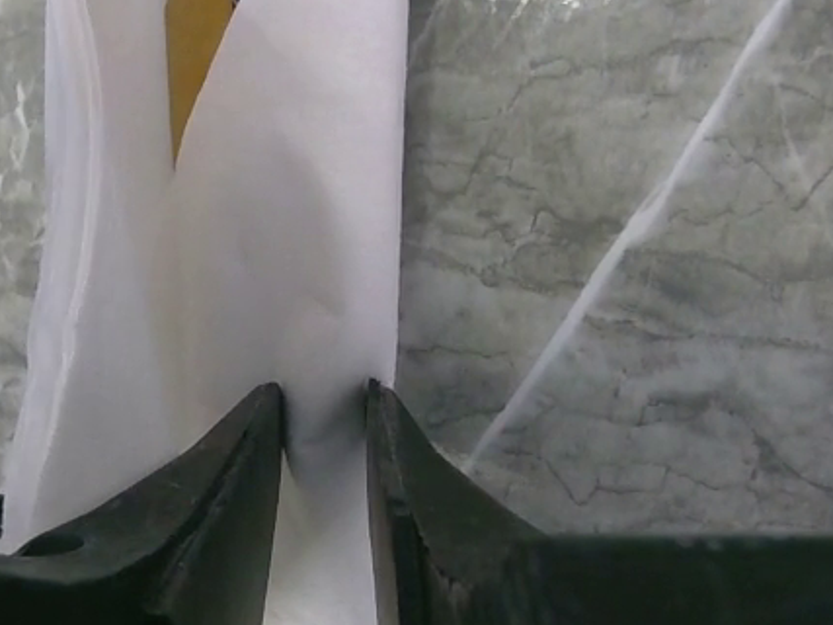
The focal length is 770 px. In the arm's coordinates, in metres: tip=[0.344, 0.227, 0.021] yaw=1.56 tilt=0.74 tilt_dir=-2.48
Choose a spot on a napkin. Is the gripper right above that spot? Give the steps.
Napkin: at (205, 278)
Going straight down, the gripper lands at: (324, 400)
Gap right in the picture ≈ -0.027 m
Gap up in the picture ≈ 0.021 m
Picture right, in the arm's axes = (cos(yaw), sin(yaw)) = (cos(1.56), sin(1.56)) = (0.011, 1.000)
Picture up, in the arm's axes = (-sin(yaw), cos(yaw)) = (-1.000, 0.011)
Move = gap right × picture right + gap up × picture up = -0.027 × (0.011, 1.000) + 0.021 × (-1.000, 0.011) = (-0.021, -0.027) m
Target = tip + move = (0.344, 0.227) + (-0.021, -0.027) = (0.323, 0.200) m
Distance to move = √((-0.021)² + (-0.027)²) = 0.034 m
Lined up (within 0.02 m)? 0.034 ≥ 0.02, so no
